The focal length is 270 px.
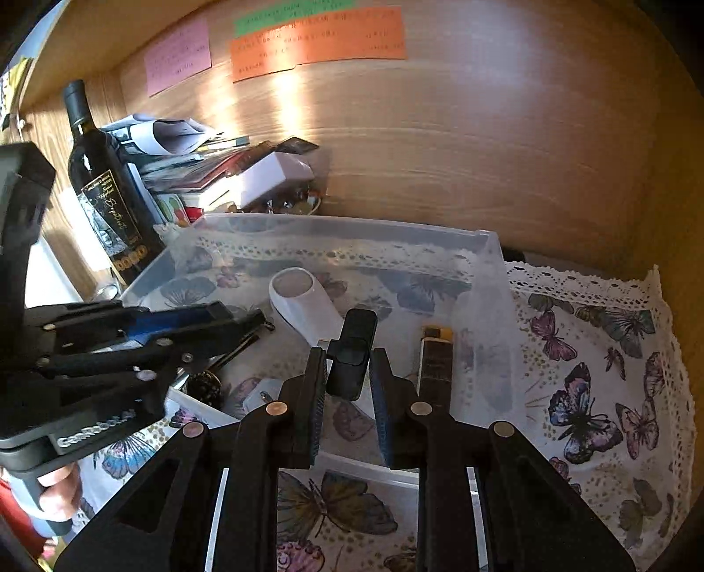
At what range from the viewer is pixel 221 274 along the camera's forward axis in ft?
0.892

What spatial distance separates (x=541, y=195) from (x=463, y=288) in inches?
6.06

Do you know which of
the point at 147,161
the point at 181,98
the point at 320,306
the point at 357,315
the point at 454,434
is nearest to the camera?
the point at 454,434

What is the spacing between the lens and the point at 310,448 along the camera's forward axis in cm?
6.7

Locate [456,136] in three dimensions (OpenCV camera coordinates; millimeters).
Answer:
(112, -159, 229)

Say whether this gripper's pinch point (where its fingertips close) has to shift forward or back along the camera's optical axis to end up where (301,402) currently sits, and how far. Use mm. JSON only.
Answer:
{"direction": "back", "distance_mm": 47}

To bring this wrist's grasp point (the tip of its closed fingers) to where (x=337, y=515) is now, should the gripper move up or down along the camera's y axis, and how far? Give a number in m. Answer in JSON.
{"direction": "down", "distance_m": 0.087}

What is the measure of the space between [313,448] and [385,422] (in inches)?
0.91

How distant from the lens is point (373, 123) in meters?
0.247

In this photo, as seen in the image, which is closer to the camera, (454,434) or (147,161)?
(454,434)

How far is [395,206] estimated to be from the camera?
12.13 inches

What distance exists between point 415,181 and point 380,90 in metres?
0.109

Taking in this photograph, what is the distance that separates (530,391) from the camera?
152 mm

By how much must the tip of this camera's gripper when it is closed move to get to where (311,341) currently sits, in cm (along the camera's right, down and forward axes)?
(-2.4, -0.4, 4.7)

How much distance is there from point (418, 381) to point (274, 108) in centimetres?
31.8

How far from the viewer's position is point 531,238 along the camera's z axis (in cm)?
27.0

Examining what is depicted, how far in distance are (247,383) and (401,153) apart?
26.5 centimetres

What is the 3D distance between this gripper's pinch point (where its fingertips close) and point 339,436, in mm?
57

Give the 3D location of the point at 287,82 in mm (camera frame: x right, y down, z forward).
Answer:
(-65, -234, 233)

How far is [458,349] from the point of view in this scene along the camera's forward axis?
0.602 ft

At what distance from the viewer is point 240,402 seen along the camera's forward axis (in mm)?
170

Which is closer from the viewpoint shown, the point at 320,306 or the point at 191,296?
the point at 320,306

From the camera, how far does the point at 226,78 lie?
23.7 centimetres

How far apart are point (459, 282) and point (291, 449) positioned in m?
0.213

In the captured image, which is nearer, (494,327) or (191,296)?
(494,327)

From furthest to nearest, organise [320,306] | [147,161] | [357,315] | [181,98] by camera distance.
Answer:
[181,98] → [147,161] → [320,306] → [357,315]

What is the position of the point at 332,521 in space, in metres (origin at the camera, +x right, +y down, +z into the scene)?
(-0.007, 0.127, 0.111)
